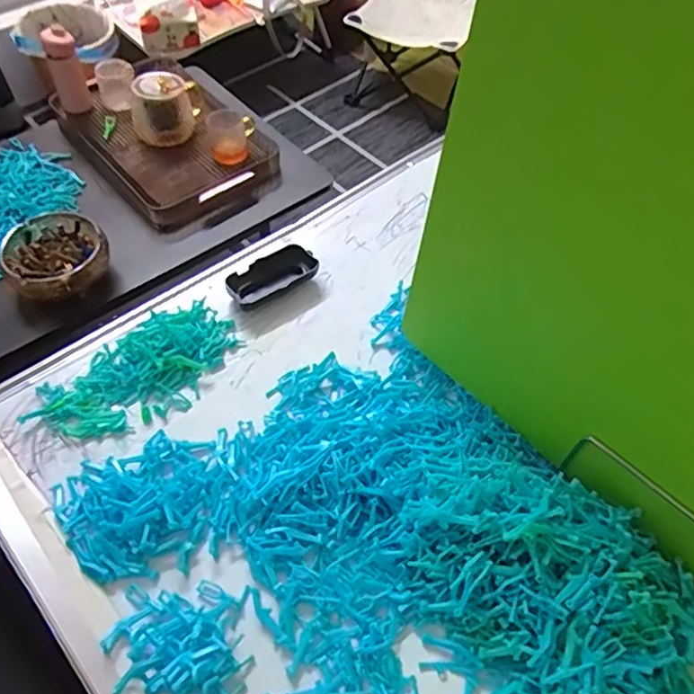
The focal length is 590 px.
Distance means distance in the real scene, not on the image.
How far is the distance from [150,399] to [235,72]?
56.52 inches

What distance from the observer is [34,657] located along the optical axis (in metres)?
0.600

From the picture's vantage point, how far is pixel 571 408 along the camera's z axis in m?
0.589

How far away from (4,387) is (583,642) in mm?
583

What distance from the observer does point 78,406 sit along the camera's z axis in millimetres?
583

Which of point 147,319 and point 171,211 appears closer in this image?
point 147,319

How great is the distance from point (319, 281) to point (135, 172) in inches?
17.76

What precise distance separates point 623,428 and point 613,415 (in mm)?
15

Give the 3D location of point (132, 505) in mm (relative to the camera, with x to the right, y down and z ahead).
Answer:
(-187, 138, 506)

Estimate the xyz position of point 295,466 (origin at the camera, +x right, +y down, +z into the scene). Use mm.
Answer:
(-48, 110, 545)

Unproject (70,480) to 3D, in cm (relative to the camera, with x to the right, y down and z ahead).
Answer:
(-25.6, 12.4, 53.8)

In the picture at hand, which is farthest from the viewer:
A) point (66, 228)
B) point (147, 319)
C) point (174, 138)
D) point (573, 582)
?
point (174, 138)

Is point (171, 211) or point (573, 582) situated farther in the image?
point (171, 211)

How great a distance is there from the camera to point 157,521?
505 mm

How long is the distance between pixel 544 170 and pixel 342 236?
29.3cm

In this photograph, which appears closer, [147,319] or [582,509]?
[582,509]

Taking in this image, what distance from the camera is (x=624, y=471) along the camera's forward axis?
51.6 centimetres

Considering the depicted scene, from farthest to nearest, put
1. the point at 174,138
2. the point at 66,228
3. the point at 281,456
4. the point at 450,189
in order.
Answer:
the point at 174,138
the point at 66,228
the point at 281,456
the point at 450,189

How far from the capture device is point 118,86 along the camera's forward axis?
1022 mm

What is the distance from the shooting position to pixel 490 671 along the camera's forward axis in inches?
18.11

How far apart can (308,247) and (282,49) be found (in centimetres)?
131.4

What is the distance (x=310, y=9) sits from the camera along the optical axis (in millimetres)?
1711

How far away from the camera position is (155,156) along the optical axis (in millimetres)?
988
